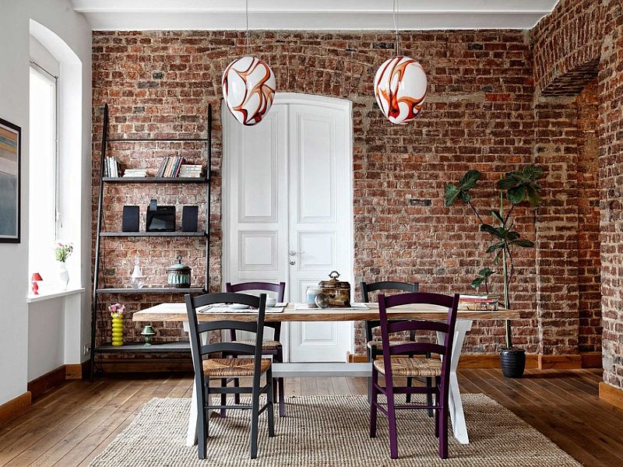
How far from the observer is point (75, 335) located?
5779mm

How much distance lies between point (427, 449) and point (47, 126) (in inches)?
169

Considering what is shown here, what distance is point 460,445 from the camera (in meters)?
3.74

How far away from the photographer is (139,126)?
614cm

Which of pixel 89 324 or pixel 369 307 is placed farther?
pixel 89 324

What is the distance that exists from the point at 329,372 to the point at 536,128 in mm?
3474

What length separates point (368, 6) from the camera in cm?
579

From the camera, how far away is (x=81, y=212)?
583 cm

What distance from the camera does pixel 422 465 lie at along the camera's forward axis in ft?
11.1

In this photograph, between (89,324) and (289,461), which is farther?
(89,324)

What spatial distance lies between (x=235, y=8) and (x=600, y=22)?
10.2 ft

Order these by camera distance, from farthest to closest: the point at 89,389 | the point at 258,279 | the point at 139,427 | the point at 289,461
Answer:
the point at 258,279 > the point at 89,389 > the point at 139,427 > the point at 289,461

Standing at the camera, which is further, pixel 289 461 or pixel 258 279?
pixel 258 279

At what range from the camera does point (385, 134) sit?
6.16 meters

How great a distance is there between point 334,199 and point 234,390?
3.11 meters

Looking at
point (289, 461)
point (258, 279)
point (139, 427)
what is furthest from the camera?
point (258, 279)

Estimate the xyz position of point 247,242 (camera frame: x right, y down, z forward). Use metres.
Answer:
(-0.64, 0.09, 6.31)

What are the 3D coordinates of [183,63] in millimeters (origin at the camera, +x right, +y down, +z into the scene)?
(-1254, -1666, 6167)

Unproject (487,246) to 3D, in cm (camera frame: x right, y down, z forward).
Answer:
(173, 13, 616)

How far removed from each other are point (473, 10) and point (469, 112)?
949mm

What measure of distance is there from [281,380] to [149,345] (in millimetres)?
1940

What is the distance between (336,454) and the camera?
357 centimetres

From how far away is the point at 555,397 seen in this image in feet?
16.4
